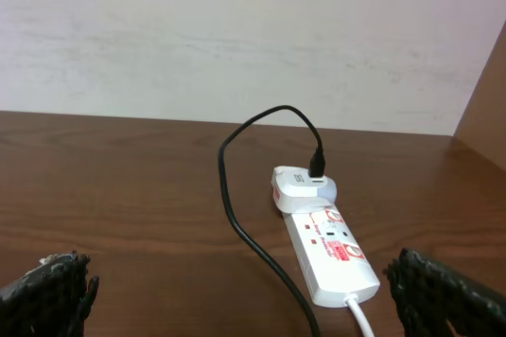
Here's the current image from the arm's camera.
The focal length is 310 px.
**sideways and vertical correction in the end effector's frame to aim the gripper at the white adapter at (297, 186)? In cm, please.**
7.1 cm to the right, 8.9 cm down.

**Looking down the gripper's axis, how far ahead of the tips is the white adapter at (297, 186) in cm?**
23.4 cm.

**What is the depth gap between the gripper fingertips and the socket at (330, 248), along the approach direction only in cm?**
17.2 cm.

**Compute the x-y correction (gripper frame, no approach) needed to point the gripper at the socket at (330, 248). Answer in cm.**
9.6 cm to the right, 12.6 cm down.

